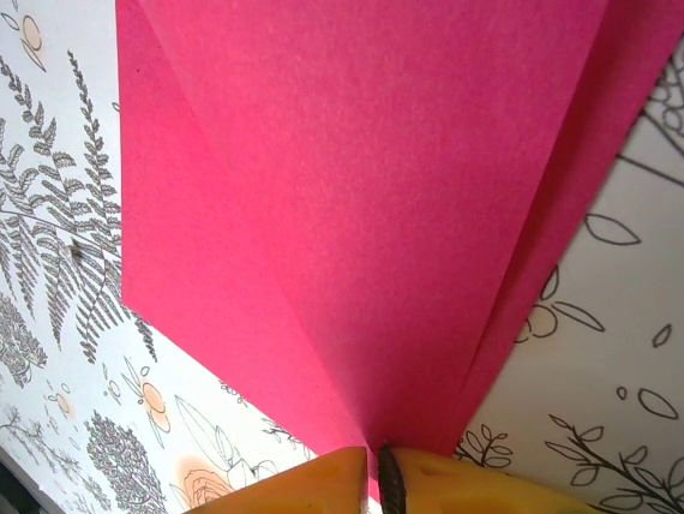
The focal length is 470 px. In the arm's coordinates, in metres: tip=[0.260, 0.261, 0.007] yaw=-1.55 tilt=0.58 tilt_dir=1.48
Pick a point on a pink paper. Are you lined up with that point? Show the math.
Pink paper: at (381, 132)
Going straight down, the gripper lands at: (383, 466)
Offset right in the picture ≈ 0.003 m
Offset up in the picture ≈ 0.063 m
Picture right, in the arm's axes = (cos(yaw), sin(yaw)) = (cos(-1.55), sin(-1.55)) = (0.021, -1.000)
Picture up, in the arm's axes = (-sin(yaw), cos(yaw)) = (1.000, 0.021)
Move = offset right × picture right + offset up × picture up = 0.003 × (0.021, -1.000) + 0.063 × (1.000, 0.021) = (0.063, -0.002) m
Target = tip + move = (0.260, 0.261) + (0.063, -0.002) = (0.323, 0.259) m
Length of the move = √(0.063² + (-0.002)²) = 0.063 m
Lined up (within 0.02 m)? 0.063 ≥ 0.02, so no
